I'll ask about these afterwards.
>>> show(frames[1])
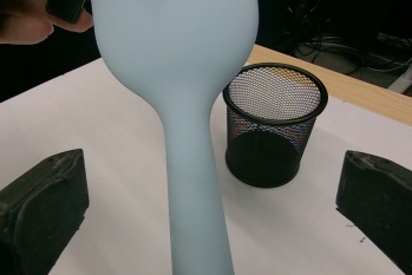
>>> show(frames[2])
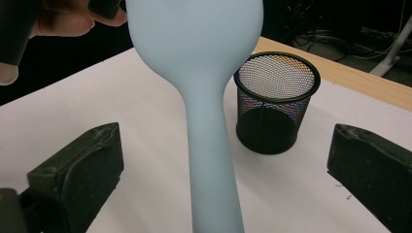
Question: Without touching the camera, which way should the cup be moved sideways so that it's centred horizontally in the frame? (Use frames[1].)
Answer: Left

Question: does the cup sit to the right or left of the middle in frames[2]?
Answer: Right

